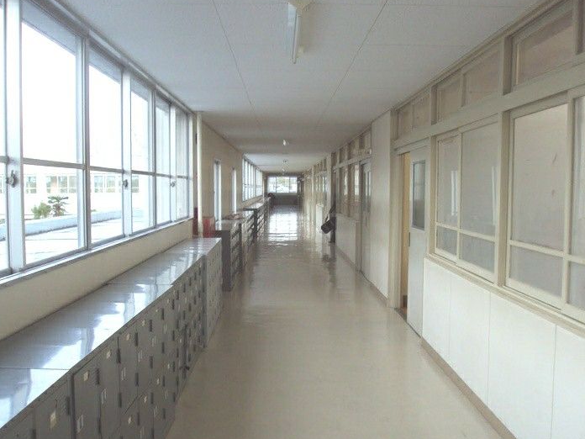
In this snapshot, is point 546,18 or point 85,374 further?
point 546,18

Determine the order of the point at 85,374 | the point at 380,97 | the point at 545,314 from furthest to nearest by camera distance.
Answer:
the point at 380,97, the point at 545,314, the point at 85,374

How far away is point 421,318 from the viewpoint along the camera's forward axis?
525 cm

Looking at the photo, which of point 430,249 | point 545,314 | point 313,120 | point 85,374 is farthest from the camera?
point 313,120

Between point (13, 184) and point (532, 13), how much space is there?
9.97 feet

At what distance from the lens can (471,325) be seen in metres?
3.68

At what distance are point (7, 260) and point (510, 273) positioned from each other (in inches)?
116

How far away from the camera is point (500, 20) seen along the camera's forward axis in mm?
3095

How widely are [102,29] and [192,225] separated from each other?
154 inches

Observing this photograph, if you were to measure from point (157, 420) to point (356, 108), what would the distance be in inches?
186

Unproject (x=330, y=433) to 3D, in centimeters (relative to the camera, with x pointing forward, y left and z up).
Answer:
(313, -24, -137)

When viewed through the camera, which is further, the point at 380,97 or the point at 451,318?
the point at 380,97

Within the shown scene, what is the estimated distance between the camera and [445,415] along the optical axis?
3.39 m

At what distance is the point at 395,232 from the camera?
6.48m

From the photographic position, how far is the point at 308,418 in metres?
3.34

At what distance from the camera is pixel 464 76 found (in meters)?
4.06

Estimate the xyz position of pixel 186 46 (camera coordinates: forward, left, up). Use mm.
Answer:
(3757, 809, 1314)

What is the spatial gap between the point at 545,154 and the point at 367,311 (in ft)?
12.5

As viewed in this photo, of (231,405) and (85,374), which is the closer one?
(85,374)

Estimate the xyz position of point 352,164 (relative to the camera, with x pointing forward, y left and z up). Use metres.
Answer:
(10.32, -1.26, 1.15)

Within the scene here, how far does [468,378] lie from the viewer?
3694 millimetres

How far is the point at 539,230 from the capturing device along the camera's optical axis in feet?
9.50

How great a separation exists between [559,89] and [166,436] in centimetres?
305
